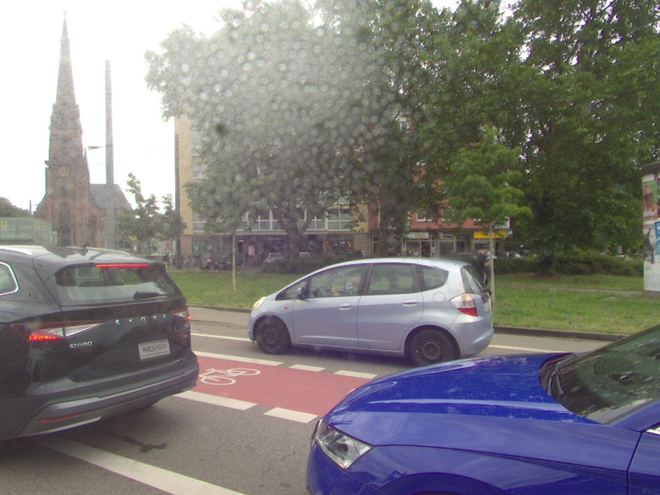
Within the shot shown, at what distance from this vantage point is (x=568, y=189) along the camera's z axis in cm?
2687

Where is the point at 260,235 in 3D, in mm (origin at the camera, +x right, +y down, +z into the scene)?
(-7368, -1260, 50624)

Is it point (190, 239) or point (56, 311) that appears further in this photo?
point (190, 239)

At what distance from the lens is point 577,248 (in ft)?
93.3

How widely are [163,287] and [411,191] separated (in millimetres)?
29436

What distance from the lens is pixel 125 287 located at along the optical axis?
12.6ft

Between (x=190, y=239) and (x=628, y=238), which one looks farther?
(x=190, y=239)

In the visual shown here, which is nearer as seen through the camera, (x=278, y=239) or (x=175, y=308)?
(x=175, y=308)

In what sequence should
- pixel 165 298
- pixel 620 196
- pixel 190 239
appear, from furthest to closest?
1. pixel 190 239
2. pixel 620 196
3. pixel 165 298

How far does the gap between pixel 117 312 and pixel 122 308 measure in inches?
3.8

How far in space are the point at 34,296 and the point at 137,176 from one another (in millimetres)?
26490

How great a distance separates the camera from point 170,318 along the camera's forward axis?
13.1ft

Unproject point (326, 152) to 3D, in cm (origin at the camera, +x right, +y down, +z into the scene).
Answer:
(-25, -532, 2855)

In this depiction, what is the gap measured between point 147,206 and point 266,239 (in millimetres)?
23479

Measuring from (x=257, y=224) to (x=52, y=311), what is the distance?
46563 millimetres

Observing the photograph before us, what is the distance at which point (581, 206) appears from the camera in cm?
2656

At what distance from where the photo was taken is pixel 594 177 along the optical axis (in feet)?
95.5

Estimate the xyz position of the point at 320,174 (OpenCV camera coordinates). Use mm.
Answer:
(-589, -4045, 28004)

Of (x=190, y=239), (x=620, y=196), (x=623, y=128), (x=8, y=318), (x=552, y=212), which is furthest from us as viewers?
(x=190, y=239)

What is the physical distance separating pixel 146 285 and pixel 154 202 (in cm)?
2550

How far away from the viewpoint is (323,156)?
26.1m

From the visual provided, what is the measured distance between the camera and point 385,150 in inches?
1226

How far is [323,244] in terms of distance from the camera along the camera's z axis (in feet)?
169
